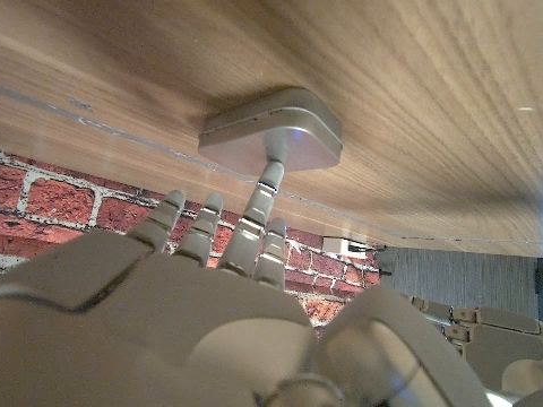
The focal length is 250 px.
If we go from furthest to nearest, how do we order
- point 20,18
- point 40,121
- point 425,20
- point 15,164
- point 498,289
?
point 498,289 → point 15,164 → point 40,121 → point 20,18 → point 425,20

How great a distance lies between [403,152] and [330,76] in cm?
9.5

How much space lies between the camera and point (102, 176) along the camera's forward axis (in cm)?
42.2

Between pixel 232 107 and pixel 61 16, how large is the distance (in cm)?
8.7

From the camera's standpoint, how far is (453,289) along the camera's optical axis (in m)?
1.557

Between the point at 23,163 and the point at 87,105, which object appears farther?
the point at 23,163

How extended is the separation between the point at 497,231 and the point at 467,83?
39.7 cm

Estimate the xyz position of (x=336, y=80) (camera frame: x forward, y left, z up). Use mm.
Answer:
(125, -31, 55)

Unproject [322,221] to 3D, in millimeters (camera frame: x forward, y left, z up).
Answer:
(536, -107, -35)

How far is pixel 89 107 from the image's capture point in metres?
0.186

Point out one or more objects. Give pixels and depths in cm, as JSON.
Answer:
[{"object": "small silver tin", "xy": [272, 130], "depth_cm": 13.4}]

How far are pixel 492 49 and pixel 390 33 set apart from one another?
38mm

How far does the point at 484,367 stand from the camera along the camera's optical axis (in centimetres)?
23.9

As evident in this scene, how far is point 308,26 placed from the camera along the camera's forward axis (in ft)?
0.324

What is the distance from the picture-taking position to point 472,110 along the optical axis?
13.4 centimetres

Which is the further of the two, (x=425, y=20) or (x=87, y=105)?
(x=87, y=105)

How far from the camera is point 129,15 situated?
0.338 feet

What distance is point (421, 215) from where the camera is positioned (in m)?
0.369
